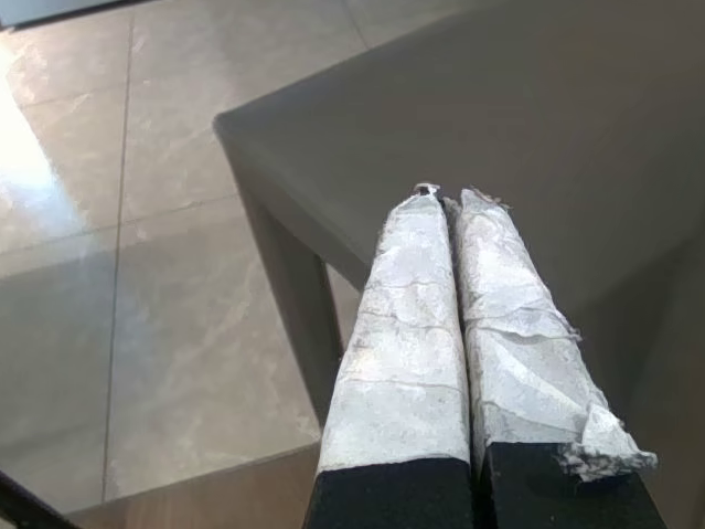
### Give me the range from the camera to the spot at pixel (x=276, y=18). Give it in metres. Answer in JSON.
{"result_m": 2.083}

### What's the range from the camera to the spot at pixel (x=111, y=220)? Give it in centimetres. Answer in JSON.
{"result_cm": 148.4}

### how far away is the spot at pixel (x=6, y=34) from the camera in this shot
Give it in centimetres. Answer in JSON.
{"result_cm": 228.3}

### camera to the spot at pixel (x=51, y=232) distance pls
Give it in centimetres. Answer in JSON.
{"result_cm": 148.2}

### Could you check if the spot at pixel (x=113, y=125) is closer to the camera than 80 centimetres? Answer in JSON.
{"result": false}

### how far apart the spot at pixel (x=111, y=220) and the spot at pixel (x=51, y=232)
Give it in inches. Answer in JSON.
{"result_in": 4.9}

